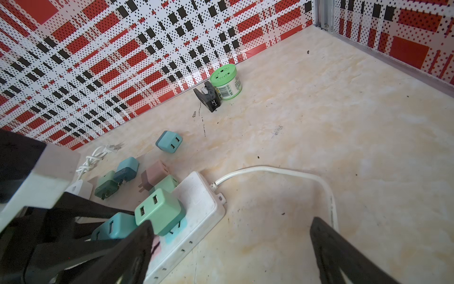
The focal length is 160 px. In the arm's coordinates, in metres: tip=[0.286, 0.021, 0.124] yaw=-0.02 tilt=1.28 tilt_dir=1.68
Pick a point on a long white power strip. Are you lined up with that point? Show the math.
Long white power strip: pixel (202, 203)
Going straight down, the gripper lands at: (271, 264)
Gap right in the picture ≈ -0.073 m
Gap up in the picture ≈ 0.063 m
Picture right, in the arm's axes = (cos(yaw), sin(yaw)) = (cos(-0.02), sin(-0.02)) = (1.000, -0.020)
Picture up, in the arm's axes = (-sin(yaw), cos(yaw)) = (0.020, 1.000)
Move = gap right × picture right + gap up × picture up = -0.073 × (1.000, -0.020) + 0.063 × (0.020, 1.000) = (-0.072, 0.064) m
Goal = tip + move = (0.286, 0.021) + (-0.072, 0.064) = (0.214, 0.085) m
Length of the move = √((-0.072)² + 0.064²) = 0.096 m
Lined up (within 0.02 m)? 0.096 ≥ 0.02, so no
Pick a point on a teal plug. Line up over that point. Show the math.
Teal plug: pixel (161, 209)
Going straight down, the gripper lands at: (271, 264)
Gap right in the picture ≈ -0.104 m
Gap up in the picture ≈ 0.046 m
Picture right, in the arm's axes = (cos(yaw), sin(yaw)) = (cos(-0.02), sin(-0.02)) = (1.000, -0.020)
Picture up, in the arm's axes = (-sin(yaw), cos(yaw)) = (0.020, 1.000)
Move = gap right × picture right + gap up × picture up = -0.104 × (1.000, -0.020) + 0.046 × (0.020, 1.000) = (-0.103, 0.048) m
Goal = tip + move = (0.286, 0.021) + (-0.103, 0.048) = (0.183, 0.069) m
Length of the move = √((-0.103)² + 0.048²) = 0.114 m
Lined up already (within 0.02 m)? 0.114 ≥ 0.02, so no
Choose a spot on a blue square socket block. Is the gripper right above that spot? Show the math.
Blue square socket block: pixel (169, 141)
Going straight down, the gripper lands at: (271, 264)
Gap right in the picture ≈ -0.177 m
Gap up in the picture ≈ 0.211 m
Picture right, in the arm's axes = (cos(yaw), sin(yaw)) = (cos(-0.02), sin(-0.02)) = (1.000, -0.020)
Picture up, in the arm's axes = (-sin(yaw), cos(yaw)) = (0.020, 1.000)
Move = gap right × picture right + gap up × picture up = -0.177 × (1.000, -0.020) + 0.211 × (0.020, 1.000) = (-0.173, 0.215) m
Goal = tip + move = (0.286, 0.021) + (-0.173, 0.215) = (0.113, 0.236) m
Length of the move = √((-0.173)² + 0.215²) = 0.276 m
Lined up (within 0.02 m)? 0.276 ≥ 0.02, so no
